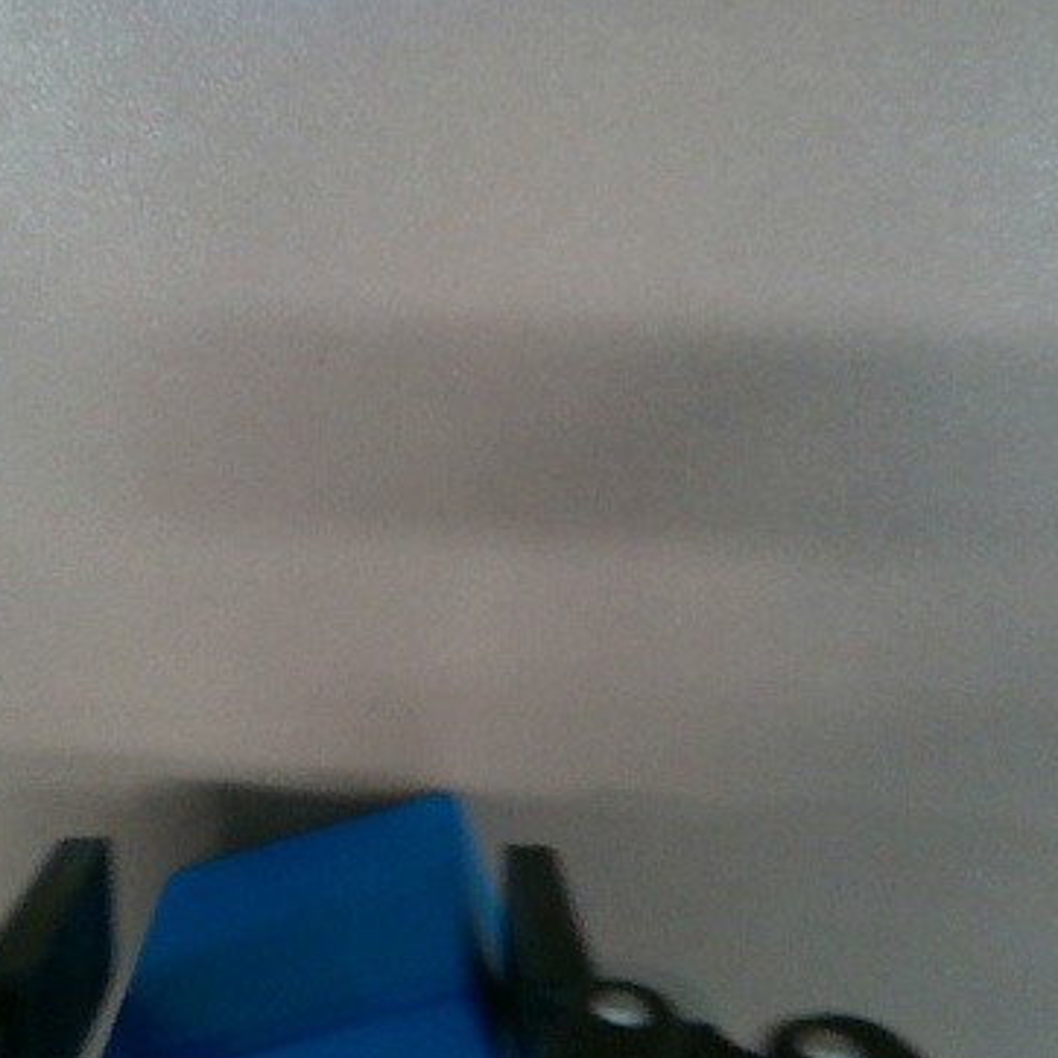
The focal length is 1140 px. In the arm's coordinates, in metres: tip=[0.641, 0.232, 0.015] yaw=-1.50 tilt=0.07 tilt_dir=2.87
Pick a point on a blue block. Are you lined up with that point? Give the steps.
Blue block: at (299, 1018)
Spot straight below the gripper: (312, 904)
Error right in the picture ≈ 0.001 m
Error up in the picture ≈ 0.003 m
Picture right, in the arm's axes = (cos(yaw), sin(yaw)) = (cos(-1.50), sin(-1.50)) = (0.071, -0.997)
Picture up, in the arm's axes = (-sin(yaw), cos(yaw)) = (0.997, 0.071)
Move = error right × picture right + error up × picture up = 0.001 × (0.071, -0.997) + 0.003 × (0.997, 0.071) = (0.003, -0.001) m
Target = tip + move = (0.641, 0.232) + (0.003, -0.001) = (0.644, 0.231) m
Length of the move = √(0.003² + (-0.001)²) = 0.003 m
Lined up (within 0.02 m)? 0.003 < 0.02, so yes
